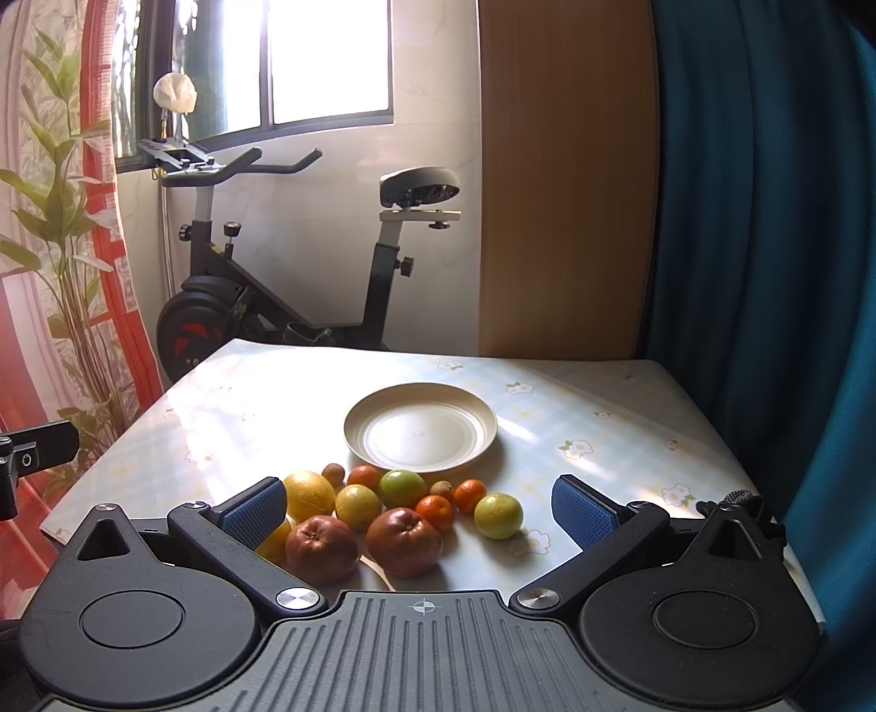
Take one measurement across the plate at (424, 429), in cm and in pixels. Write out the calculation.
True span: about 19.6 cm
Edge pixels: (344, 428), (496, 428)
Span in pixels = 496 - 344 = 152 px
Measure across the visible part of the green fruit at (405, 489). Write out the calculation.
True span: about 5.1 cm
Edge pixels: (378, 489), (427, 489)
Span in pixels = 427 - 378 = 49 px
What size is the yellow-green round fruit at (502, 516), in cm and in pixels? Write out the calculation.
True span: about 4.8 cm
Edge pixels: (473, 516), (523, 516)
Span in pixels = 523 - 473 = 50 px
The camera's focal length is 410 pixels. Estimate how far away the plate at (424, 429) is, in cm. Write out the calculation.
Depth = focal length * true span / span in pixels = 410 * 19.6 / 152 = 52.9 cm
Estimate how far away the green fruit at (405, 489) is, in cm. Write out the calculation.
Depth = focal length * true span / span in pixels = 410 * 5.1 / 49 = 42.7 cm
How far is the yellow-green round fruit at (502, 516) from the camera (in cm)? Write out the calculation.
Depth = focal length * true span / span in pixels = 410 * 4.8 / 50 = 39.4 cm
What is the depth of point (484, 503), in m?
0.381
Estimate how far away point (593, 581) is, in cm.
6.1
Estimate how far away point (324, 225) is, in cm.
128.4
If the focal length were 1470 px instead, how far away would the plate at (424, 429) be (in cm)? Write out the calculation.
Depth = focal length * true span / span in pixels = 1470 * 19.6 / 152 = 189.6 cm
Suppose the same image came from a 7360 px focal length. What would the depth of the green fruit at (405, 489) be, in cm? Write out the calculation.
Depth = focal length * true span / span in pixels = 7360 * 5.1 / 49 = 766.0 cm
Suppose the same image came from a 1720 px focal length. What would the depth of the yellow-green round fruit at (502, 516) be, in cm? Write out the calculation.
Depth = focal length * true span / span in pixels = 1720 * 4.8 / 50 = 165.1 cm
